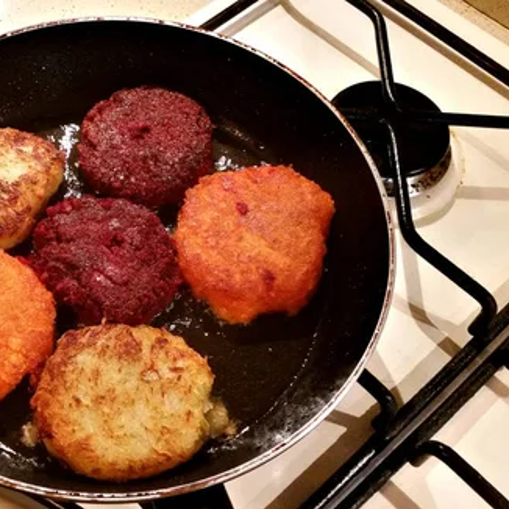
* **width across the golden potato pancake seen at (122, 402):** 0.084 m
* **camera-to-burner cap distance:** 0.632 m
* **width across the dark red beet fritter seen at (106, 259):** 0.078 m
* **length estimate for the burner cap:** 0.070 m
* **measured depth of the golden potato pancake seen at (122, 402):** 0.536 m
